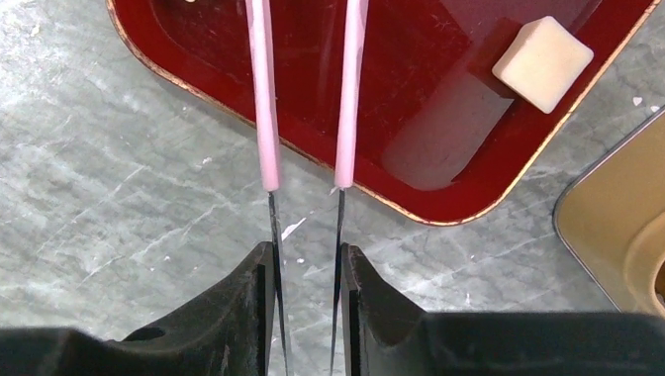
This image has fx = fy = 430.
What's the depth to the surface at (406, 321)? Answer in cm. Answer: 7.8
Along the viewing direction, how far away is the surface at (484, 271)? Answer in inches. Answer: 8.5
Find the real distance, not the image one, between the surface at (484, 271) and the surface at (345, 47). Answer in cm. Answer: 13.2
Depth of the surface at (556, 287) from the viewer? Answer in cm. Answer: 22.6
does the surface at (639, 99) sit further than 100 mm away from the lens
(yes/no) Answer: yes
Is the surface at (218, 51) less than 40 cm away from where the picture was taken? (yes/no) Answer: yes
